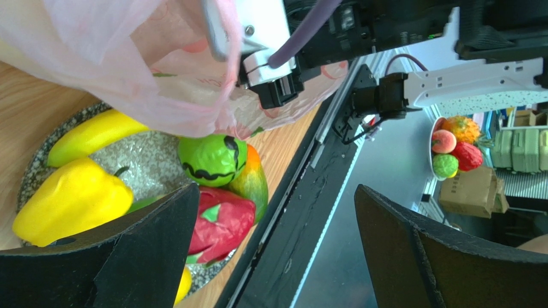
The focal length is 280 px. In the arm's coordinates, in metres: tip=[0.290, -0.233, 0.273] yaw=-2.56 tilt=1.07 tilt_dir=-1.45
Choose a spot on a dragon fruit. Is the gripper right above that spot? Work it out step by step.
Dragon fruit: at (222, 221)
Spot straight below the gripper: (148, 174)
Offset right in the picture ≈ 0.056 m
Offset up in the picture ≈ -0.049 m
Picture right, in the arm's axes = (cos(yaw), sin(yaw)) = (cos(-2.56), sin(-2.56)) = (-0.836, -0.549)
Picture up, in the arm's axes = (-sin(yaw), cos(yaw)) = (0.549, -0.836)
Move = offset right · picture right + offset up · picture up = 0.056 · (-0.836, -0.549) + (-0.049) · (0.549, -0.836) = (-0.074, 0.010) m
New position = tip + move = (0.290, -0.233) + (-0.074, 0.010) = (0.216, -0.223) m
Distance to move = √((-0.074)² + 0.010²) = 0.075 m
Lined up (within 0.02 m)? 0.075 ≥ 0.02, so no
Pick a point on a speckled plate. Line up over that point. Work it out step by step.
Speckled plate: at (138, 157)
Spot straight below the gripper: (148, 174)
Offset right in the picture ≈ -0.012 m
Offset up in the picture ≈ 0.022 m
Picture right, in the arm's axes = (cos(yaw), sin(yaw)) = (cos(-2.56), sin(-2.56)) = (-0.836, -0.549)
Picture up, in the arm's axes = (-sin(yaw), cos(yaw)) = (0.549, -0.836)
Move = offset right · picture right + offset up · picture up = -0.012 · (-0.836, -0.549) + 0.022 · (0.549, -0.836) = (0.022, -0.012) m
New position = tip + move = (0.290, -0.233) + (0.022, -0.012) = (0.312, -0.245) m
Distance to move = √(0.022² + (-0.012)²) = 0.025 m
Lined up already (within 0.02 m)? 0.025 ≥ 0.02, so no
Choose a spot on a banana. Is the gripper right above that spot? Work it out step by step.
Banana: at (90, 135)
Spot straight below the gripper: (148, 174)
Offset right in the picture ≈ -0.066 m
Offset up in the picture ≈ 0.042 m
Picture right, in the arm's axes = (cos(yaw), sin(yaw)) = (cos(-2.56), sin(-2.56)) = (-0.836, -0.549)
Picture up, in the arm's axes = (-sin(yaw), cos(yaw)) = (0.549, -0.836)
Move = offset right · picture right + offset up · picture up = -0.066 · (-0.836, -0.549) + 0.042 · (0.549, -0.836) = (0.078, 0.001) m
New position = tip + move = (0.290, -0.233) + (0.078, 0.001) = (0.368, -0.232) m
Distance to move = √(0.078² + 0.001²) = 0.078 m
Lined up (within 0.02 m)? 0.078 ≥ 0.02, so no
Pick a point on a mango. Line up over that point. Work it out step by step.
Mango: at (252, 182)
Spot straight below the gripper: (148, 174)
Offset right in the picture ≈ 0.121 m
Offset up in the picture ≈ -0.011 m
Picture right, in the arm's axes = (cos(yaw), sin(yaw)) = (cos(-2.56), sin(-2.56)) = (-0.836, -0.549)
Picture up, in the arm's axes = (-sin(yaw), cos(yaw)) = (0.549, -0.836)
Move = offset right · picture right + offset up · picture up = 0.121 · (-0.836, -0.549) + (-0.011) · (0.549, -0.836) = (-0.107, -0.057) m
New position = tip + move = (0.290, -0.233) + (-0.107, -0.057) = (0.183, -0.290) m
Distance to move = √((-0.107)² + (-0.057)²) = 0.121 m
Lined up already (within 0.02 m)? 0.121 ≥ 0.02, so no
